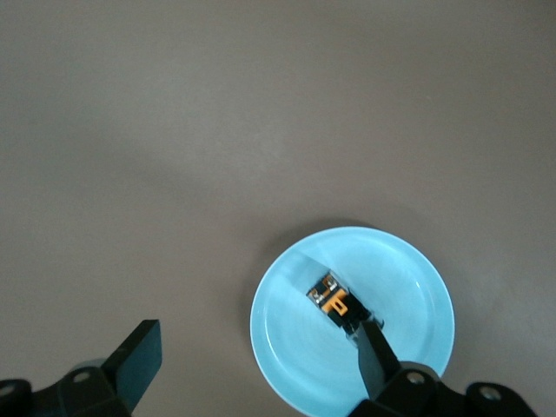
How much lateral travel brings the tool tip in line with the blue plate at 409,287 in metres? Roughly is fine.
For the blue plate at 409,287: 0.13 m right.
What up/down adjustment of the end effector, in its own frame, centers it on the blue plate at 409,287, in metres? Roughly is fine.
It's 0.02 m down.
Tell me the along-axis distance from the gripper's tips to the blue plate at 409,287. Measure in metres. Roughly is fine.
About 0.15 m.
